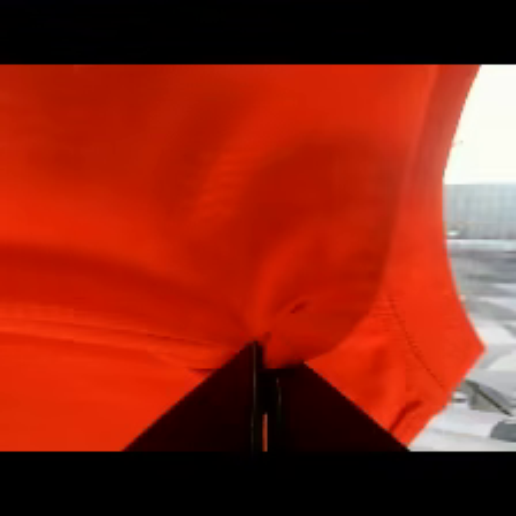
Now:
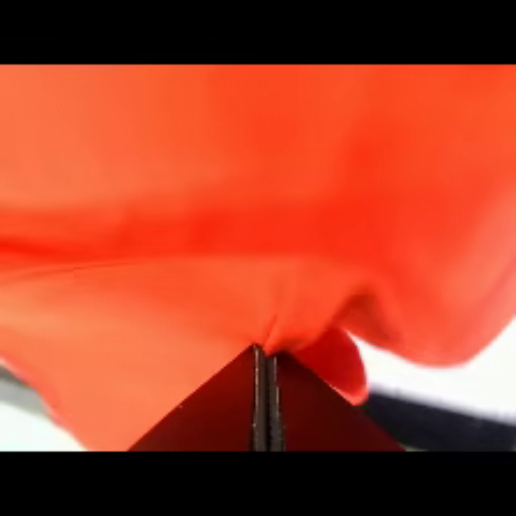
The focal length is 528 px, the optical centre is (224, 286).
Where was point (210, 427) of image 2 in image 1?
on the gripper
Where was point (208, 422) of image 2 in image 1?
on the gripper
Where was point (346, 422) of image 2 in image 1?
on the gripper
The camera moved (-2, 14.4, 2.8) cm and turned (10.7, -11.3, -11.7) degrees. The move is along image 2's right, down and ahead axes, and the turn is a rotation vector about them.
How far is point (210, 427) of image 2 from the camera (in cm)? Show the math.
Match in image 1: it moves with the camera, so can't triangulate
Depth ≈ 11.1 cm
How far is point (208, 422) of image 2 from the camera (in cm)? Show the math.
Match in image 1: it moves with the camera, so can't triangulate
Depth ≈ 11.3 cm
